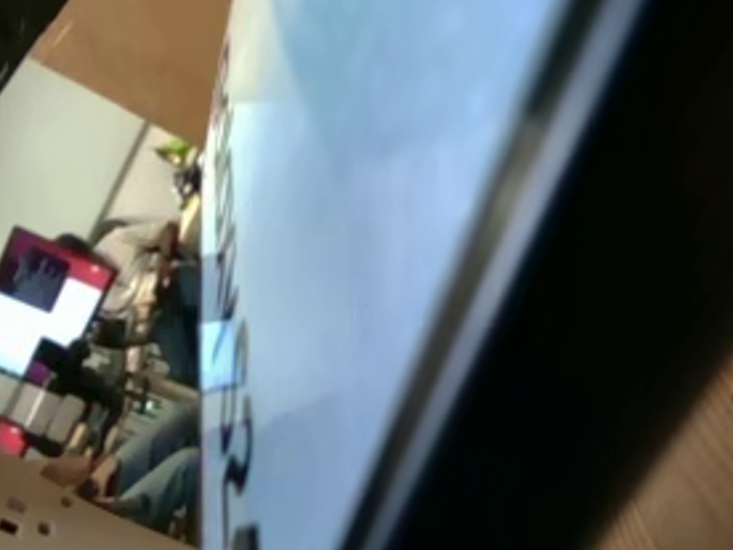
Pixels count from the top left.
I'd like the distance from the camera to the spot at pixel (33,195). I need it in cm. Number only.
366.1
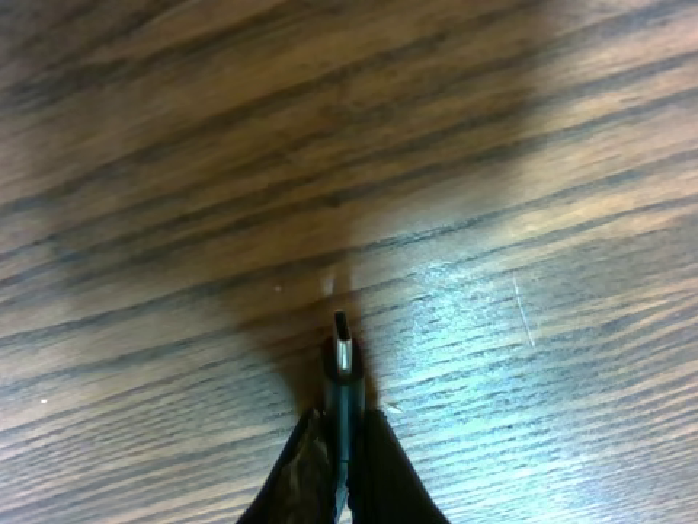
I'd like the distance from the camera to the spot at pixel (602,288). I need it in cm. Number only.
8.4
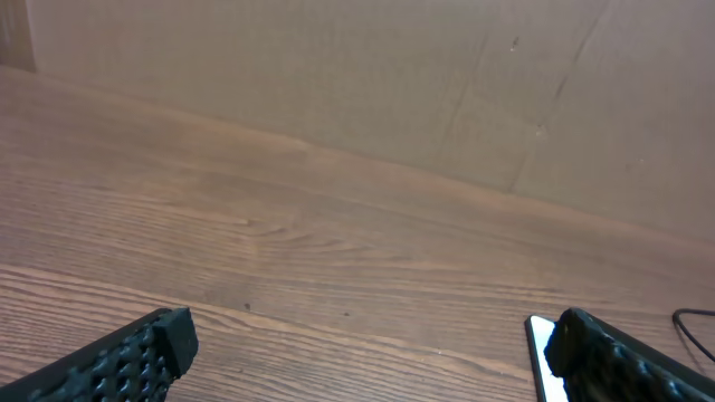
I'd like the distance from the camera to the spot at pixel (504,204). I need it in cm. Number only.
59.0
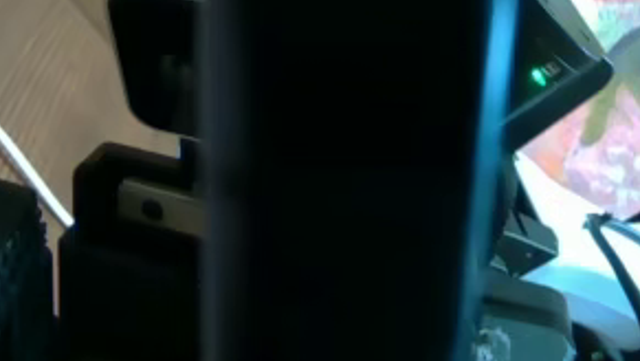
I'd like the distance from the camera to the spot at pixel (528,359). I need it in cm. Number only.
15.3
